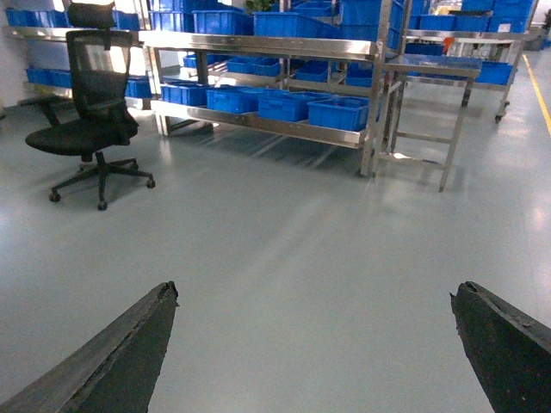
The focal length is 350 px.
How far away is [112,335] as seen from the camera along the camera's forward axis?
0.246ft

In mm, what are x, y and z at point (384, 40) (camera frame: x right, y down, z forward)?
(609, -1025, 2017)

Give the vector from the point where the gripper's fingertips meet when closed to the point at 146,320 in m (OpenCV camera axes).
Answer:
(-0.040, 0.002, -0.021)

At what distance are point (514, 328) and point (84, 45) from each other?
104.89 inches

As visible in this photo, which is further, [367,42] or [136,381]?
[367,42]

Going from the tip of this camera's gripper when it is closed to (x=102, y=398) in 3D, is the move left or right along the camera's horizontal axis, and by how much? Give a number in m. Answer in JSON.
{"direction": "left", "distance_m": 0.043}

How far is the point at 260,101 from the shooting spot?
253.2 centimetres

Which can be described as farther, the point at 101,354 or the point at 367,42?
the point at 367,42

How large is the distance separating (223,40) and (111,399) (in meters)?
2.655

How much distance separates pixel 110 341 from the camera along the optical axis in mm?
73

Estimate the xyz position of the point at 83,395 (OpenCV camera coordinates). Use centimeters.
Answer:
(-3.5, 3.2, 6.1)

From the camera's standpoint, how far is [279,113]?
98.17 inches

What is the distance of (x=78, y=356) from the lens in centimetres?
7.0

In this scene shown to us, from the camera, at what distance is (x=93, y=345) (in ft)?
0.238

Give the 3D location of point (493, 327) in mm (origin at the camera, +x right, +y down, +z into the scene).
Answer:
(51, 27, 82)

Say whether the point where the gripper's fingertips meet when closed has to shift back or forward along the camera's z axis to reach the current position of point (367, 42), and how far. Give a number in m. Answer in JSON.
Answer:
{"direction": "forward", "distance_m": 1.861}

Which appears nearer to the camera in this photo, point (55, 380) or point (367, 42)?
point (55, 380)

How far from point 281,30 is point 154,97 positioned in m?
1.408

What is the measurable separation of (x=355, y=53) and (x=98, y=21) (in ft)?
5.026

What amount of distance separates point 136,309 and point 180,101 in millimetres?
3017

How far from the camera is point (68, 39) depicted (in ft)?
7.085

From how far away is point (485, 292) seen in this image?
0.298 feet

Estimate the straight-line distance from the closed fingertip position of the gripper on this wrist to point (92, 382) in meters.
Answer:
0.058

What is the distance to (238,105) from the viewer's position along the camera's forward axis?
8.505 ft
